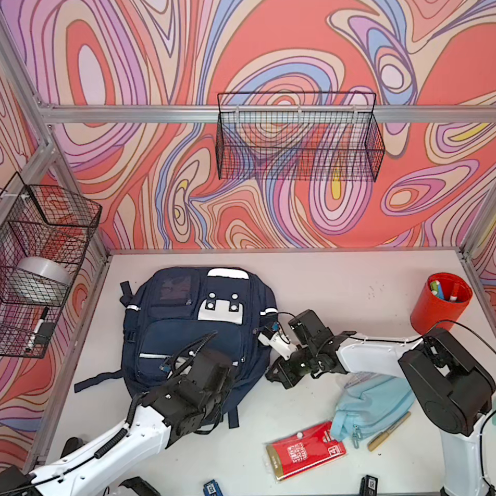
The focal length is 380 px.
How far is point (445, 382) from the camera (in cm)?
53.3
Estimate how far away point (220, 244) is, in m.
1.261
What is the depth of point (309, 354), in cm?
79.8
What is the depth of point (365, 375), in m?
0.948
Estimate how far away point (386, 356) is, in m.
0.614
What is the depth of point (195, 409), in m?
0.608
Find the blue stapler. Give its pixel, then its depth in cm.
(213, 491), 75.2 cm
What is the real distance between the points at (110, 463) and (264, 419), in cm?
45.2
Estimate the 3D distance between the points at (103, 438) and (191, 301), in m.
0.502
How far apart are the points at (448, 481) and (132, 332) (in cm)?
75.4
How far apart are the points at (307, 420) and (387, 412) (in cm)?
18.5
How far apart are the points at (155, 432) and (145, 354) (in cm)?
36.9
